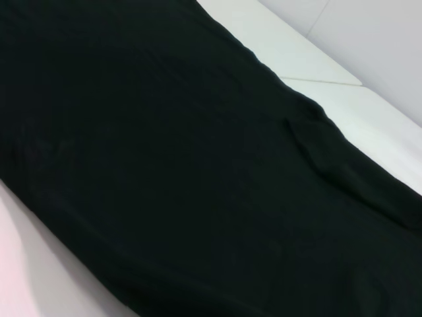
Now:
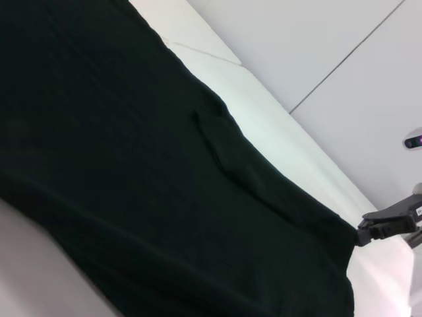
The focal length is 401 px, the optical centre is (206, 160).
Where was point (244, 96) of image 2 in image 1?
[374, 121]
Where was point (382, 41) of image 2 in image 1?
out of view
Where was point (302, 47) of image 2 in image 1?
out of view
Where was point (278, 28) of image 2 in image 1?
[400, 39]
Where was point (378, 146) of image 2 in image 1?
out of view
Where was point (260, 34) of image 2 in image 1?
[378, 49]
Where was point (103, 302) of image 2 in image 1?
out of view
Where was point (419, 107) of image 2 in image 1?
out of view
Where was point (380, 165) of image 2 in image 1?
out of view
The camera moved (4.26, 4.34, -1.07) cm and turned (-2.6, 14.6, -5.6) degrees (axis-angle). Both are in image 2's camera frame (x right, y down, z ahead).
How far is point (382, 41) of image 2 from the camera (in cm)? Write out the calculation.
Match in image 1: out of view, so can't triangulate
Estimated depth ≈ 89.9 cm
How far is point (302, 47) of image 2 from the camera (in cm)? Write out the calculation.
Match in image 1: out of view, so can't triangulate
Estimated depth ≈ 98.4 cm
